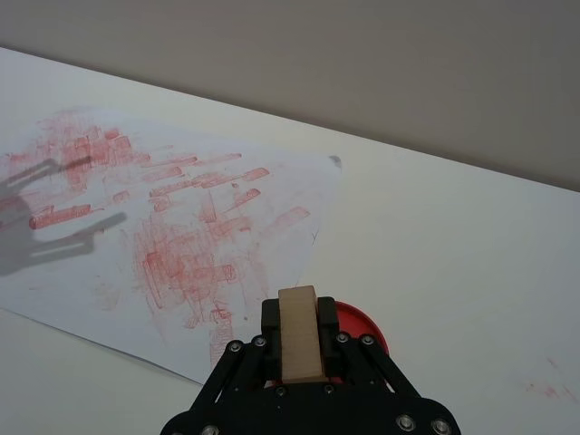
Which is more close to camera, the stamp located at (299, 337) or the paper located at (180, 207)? The stamp, I think.
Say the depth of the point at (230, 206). Depth: 27.4 centimeters.
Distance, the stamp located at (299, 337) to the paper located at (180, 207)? approx 15.9 centimeters
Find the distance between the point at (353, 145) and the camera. 31.9 centimeters, roughly.
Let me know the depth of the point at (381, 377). Around 12.9 centimeters.
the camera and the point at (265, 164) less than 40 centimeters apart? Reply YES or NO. YES
